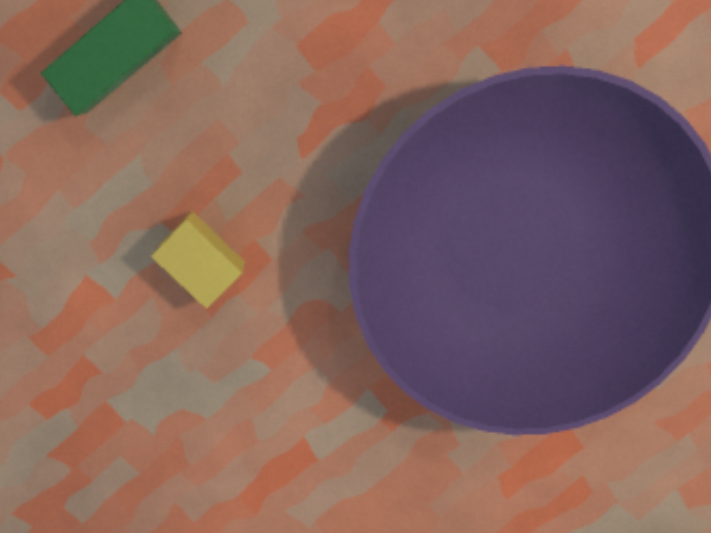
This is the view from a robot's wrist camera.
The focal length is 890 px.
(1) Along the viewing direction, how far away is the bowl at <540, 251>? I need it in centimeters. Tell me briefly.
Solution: Maybe 41.3 cm.
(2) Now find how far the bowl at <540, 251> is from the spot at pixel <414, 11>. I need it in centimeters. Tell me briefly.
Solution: Straight line: 11.9 cm.
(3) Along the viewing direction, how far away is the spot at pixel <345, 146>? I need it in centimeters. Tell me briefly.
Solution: Roughly 40.1 cm.
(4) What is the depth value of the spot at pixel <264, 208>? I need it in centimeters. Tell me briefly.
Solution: It's about 40.4 cm away.
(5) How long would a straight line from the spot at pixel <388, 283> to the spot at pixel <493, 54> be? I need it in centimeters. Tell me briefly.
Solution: Best guess: 10.7 cm.
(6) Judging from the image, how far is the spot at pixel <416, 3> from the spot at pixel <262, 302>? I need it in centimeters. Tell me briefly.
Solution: Around 14.7 cm.
